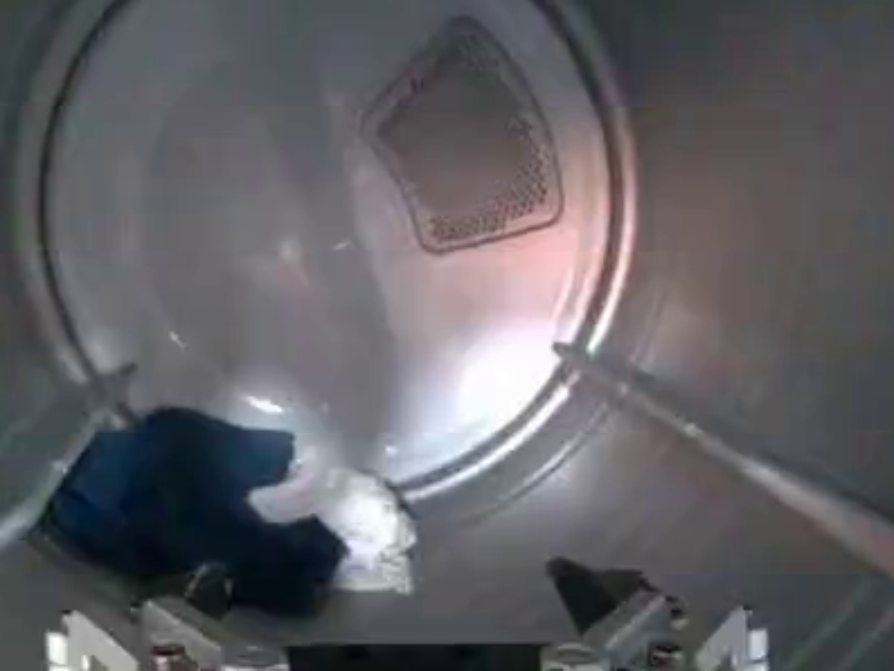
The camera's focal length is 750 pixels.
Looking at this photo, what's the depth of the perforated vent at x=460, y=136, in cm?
The depth is 5.9 centimetres.
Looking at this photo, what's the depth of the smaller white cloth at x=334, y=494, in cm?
The depth is 5.7 centimetres.
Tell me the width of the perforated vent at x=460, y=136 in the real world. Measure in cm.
Close to 1.2 centimetres.
